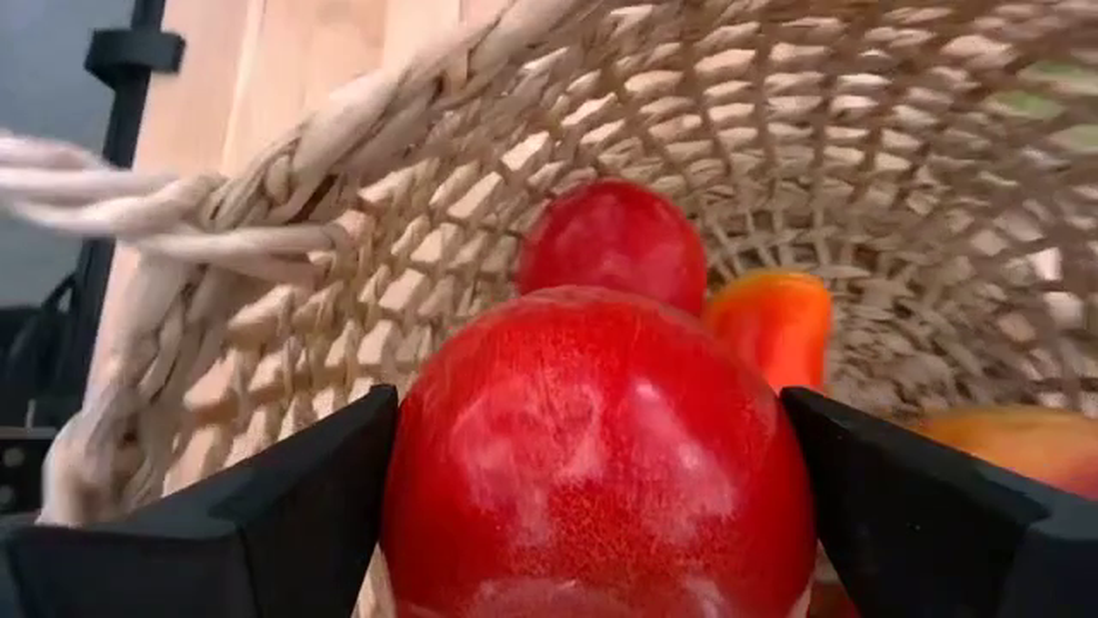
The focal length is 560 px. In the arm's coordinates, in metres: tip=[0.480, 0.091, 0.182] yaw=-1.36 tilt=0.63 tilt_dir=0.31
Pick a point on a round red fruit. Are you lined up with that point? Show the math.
Round red fruit: pixel (597, 450)
Where the gripper would land if it went straight down: (598, 406)
Gap right in the image ≈ -0.001 m
Gap up in the image ≈ -0.009 m
Image right, in the arm's axes = (cos(yaw), sin(yaw)) = (cos(-1.36), sin(-1.36)) = (0.209, -0.978)
Image up, in the arm's axes = (-sin(yaw), cos(yaw)) = (0.978, 0.209)
Move = gap right × image right + gap up × image up = -0.001 × (0.209, -0.978) + (-0.009) × (0.978, 0.209) = (-0.009, -0.001) m
Goal = tip + move = (0.480, 0.091) + (-0.009, -0.001) = (0.471, 0.090) m
Length of the move = √((-0.009)² + (-0.001)²) = 0.009 m
Lined up (within 0.02 m)? 0.009 < 0.02, so yes
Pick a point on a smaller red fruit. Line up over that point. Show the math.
Smaller red fruit: pixel (611, 241)
Where the gripper would land if it went straight down: (598, 406)
Gap right in the image ≈ 0.010 m
Gap up in the image ≈ 0.074 m
Image right, in the arm's axes = (cos(yaw), sin(yaw)) = (cos(-1.36), sin(-1.36)) = (0.209, -0.978)
Image up, in the arm's axes = (-sin(yaw), cos(yaw)) = (0.978, 0.209)
Move = gap right × image right + gap up × image up = 0.010 × (0.209, -0.978) + 0.074 × (0.978, 0.209) = (0.074, 0.006) m
Goal = tip + move = (0.480, 0.091) + (0.074, 0.006) = (0.554, 0.097) m
Length of the move = √(0.074² + 0.006²) = 0.074 m
Already lined up (within 0.02 m)? 0.074 ≥ 0.02, so no
